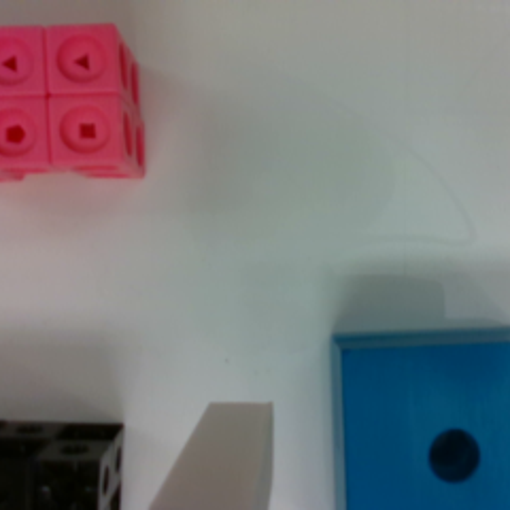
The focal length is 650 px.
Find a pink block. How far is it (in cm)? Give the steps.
Pixel: (9, 58)
Opposite edges: (7, 29), (10, 95)
Size in pixels = √((10 − 7)² + (95 − 29)²) = 66 px
True size ≈ 1.8 cm
Depth = focal length × true size ÷ size in pixels = 650 × 1.8 ÷ 66 = 17.7 cm
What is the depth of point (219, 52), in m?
0.224
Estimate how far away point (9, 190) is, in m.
0.219
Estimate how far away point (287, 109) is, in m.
0.226
